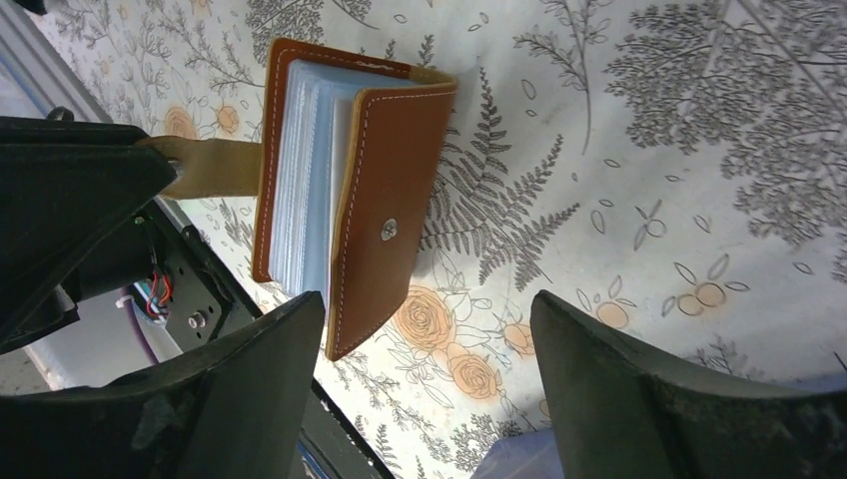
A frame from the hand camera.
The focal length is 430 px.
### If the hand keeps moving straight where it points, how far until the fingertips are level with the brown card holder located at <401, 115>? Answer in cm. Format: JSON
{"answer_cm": 4.8}

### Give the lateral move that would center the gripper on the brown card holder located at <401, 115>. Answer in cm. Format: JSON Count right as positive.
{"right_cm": -0.8}

